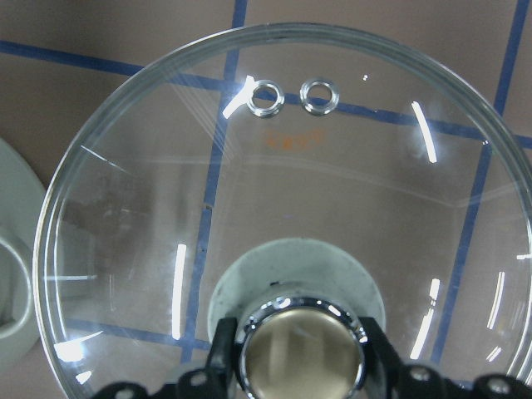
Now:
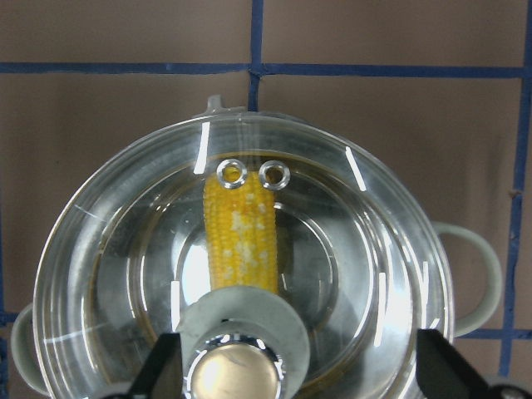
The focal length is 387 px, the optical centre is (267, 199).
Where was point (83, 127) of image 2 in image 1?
out of view
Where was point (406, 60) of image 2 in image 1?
[105, 54]
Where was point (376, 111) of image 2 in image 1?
[71, 103]
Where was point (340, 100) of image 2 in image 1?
[36, 85]
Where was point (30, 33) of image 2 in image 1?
out of view
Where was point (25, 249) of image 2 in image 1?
out of view
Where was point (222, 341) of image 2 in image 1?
moved
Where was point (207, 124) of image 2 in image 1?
out of view
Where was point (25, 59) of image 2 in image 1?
out of view
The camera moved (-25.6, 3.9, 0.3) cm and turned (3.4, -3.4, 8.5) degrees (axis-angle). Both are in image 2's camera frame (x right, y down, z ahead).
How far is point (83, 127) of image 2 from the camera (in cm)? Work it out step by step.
Match in image 1: out of view, so can't triangulate
Depth ≈ 35.7 cm
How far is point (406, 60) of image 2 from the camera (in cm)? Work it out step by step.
Match in image 1: (105, 54)
Lens distortion: small
With the camera's turn undone = (105, 54) rotated by (-3.4, 3.4, -8.5) degrees = (117, 105)
Shift in x = 117 − 406 = -289 px
Pixels from centre = 117 − 267 = -150 px
Depth = (focal length × move right − pixels from centre × move ahead) ÷ shift = (387 × (-25.6) − (-150) × 0.3) ÷ (-289) = (-9907.2 − (-45)) ÷ (-289) = -9862.2 ÷ (-289) = 34.1 cm
